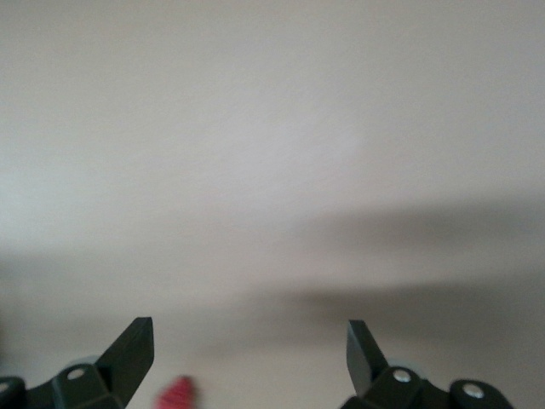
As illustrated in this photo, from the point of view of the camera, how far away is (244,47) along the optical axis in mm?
249

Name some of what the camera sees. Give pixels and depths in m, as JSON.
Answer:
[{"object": "red strawberry", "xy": [178, 394], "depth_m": 0.289}]

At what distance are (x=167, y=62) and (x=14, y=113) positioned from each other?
0.556 ft

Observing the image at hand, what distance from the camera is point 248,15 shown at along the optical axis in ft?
0.809

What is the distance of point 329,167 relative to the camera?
0.241 m

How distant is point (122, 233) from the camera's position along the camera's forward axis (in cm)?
29.2

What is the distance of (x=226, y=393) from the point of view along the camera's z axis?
279 millimetres

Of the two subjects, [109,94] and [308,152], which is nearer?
[308,152]

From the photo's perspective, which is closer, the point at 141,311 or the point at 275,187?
the point at 275,187

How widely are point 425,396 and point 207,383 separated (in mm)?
231

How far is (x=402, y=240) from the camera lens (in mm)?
233

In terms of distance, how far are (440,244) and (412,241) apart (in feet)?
0.060

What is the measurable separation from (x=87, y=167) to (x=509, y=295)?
34.9 cm

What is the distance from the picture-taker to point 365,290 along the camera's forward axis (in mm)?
242

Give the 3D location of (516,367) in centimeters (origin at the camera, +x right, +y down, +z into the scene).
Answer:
(16.4, 11.0, 22.1)

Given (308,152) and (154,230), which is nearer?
(308,152)

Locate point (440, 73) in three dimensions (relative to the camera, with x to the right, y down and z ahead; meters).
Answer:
(0.111, -0.088, 0.218)

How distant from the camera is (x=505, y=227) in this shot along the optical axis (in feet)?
0.709
